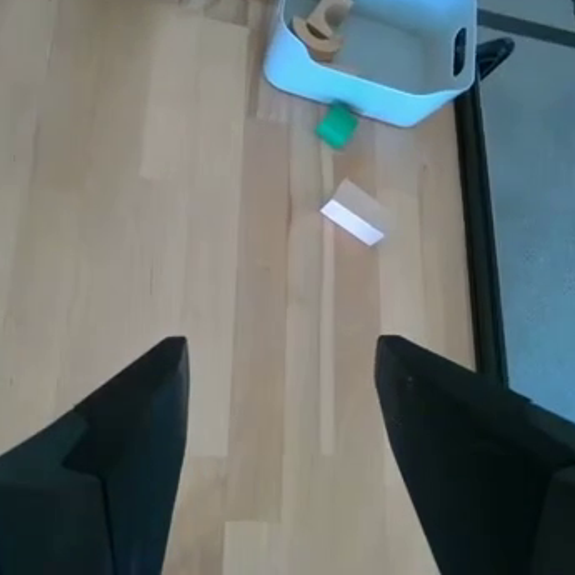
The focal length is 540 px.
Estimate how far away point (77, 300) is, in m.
0.448
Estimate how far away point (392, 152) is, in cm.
56.7
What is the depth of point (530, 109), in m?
1.784
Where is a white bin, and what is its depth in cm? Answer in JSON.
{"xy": [399, 72], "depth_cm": 58.9}
